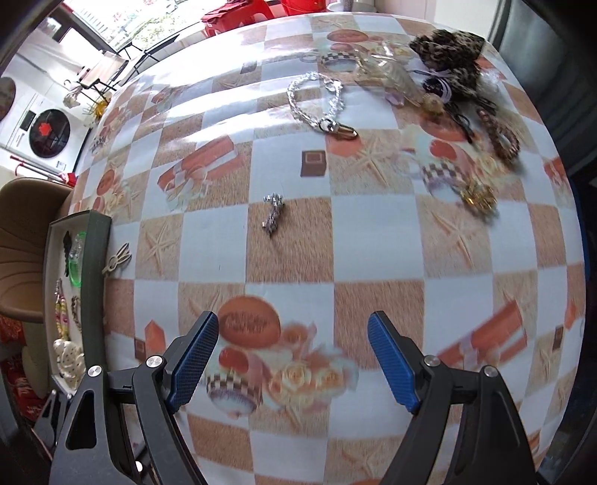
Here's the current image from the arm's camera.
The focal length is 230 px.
### Depth check: which is nearer the camera, point (337, 392) or point (390, 97)?
point (337, 392)

### Measure how much further back point (443, 149) is relative to point (465, 348). In inches, please. Digits only.
1.0

### Could you tell me how far apart point (416, 179) and point (234, 320) really are in inches? Digits only.
7.1

### Depth to point (416, 179), please. In inches, please. Digits only.
6.1

### Estimate how far from the lens point (234, 320) is. In inches, please. Digits only.
6.6

